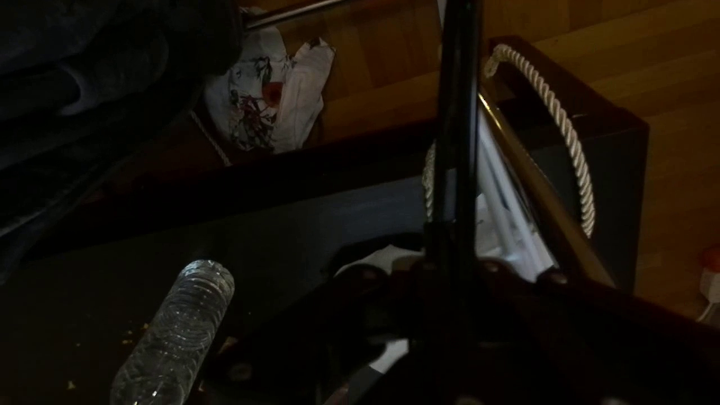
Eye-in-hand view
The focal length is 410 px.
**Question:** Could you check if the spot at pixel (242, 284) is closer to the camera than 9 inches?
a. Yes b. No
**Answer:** b. No

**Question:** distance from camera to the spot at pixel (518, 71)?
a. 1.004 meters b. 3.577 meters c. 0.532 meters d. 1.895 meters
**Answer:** c. 0.532 meters

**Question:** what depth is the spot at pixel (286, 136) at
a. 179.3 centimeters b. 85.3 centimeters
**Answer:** b. 85.3 centimeters

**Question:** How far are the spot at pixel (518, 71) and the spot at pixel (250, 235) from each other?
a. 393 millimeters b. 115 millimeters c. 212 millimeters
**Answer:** a. 393 millimeters

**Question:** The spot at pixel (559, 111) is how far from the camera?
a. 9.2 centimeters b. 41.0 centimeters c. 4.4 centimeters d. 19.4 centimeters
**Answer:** b. 41.0 centimeters

